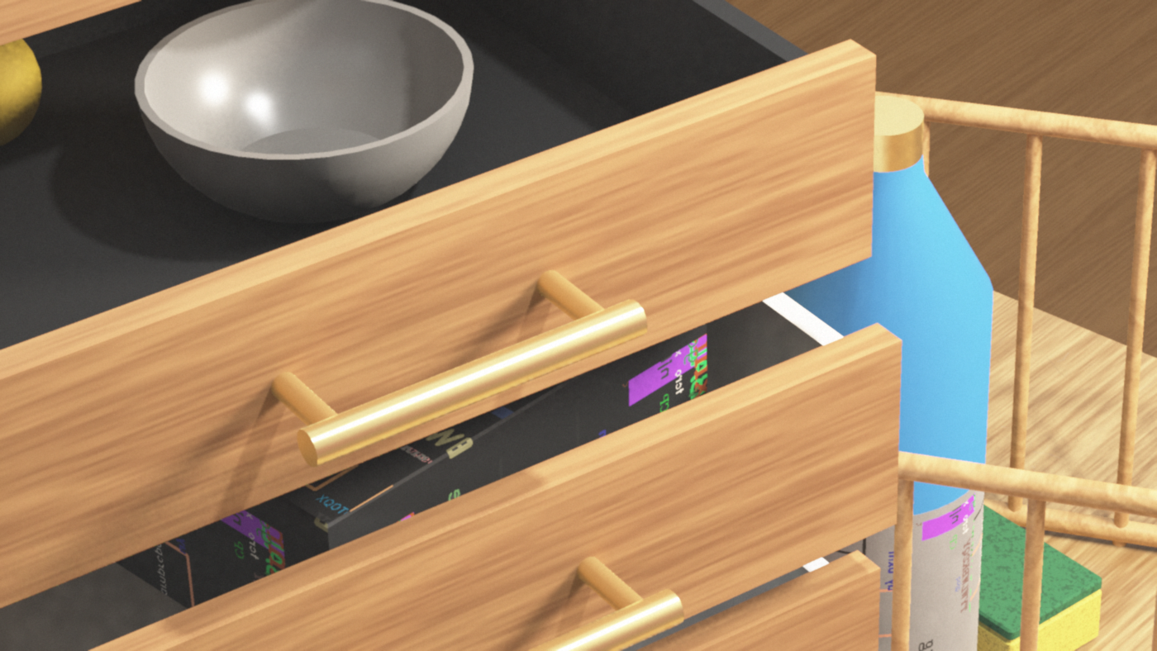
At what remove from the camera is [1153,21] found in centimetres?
395.2

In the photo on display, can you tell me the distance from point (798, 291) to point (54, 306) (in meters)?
0.361

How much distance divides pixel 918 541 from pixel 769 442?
0.316m

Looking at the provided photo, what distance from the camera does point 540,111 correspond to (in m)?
1.131

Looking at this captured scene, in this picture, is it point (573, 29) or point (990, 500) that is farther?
point (990, 500)

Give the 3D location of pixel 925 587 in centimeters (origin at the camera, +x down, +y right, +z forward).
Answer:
(10.4, 13.8, 135.8)

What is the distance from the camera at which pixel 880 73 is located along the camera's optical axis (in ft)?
12.682

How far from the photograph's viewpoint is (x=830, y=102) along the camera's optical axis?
3.320 ft

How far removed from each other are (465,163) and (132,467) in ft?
0.721

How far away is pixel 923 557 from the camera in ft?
4.426

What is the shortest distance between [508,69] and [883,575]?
30.5 centimetres

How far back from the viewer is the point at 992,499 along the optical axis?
1604 millimetres

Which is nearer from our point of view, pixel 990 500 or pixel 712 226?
pixel 712 226

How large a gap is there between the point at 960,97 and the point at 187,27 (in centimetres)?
277.4

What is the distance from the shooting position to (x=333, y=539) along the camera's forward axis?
3.240ft

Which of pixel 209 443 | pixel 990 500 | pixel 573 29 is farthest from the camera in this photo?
pixel 990 500

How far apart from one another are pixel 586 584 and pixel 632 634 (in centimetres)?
3.1

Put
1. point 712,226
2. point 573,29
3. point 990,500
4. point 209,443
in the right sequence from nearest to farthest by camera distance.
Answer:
point 209,443 < point 712,226 < point 573,29 < point 990,500

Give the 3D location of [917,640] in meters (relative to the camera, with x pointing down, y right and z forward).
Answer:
(0.126, 0.136, 1.371)

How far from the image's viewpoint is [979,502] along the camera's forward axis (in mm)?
1364

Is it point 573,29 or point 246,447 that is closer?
point 246,447

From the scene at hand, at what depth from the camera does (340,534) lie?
98.9 centimetres

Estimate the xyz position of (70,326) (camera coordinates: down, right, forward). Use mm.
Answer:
(0, -134, 901)
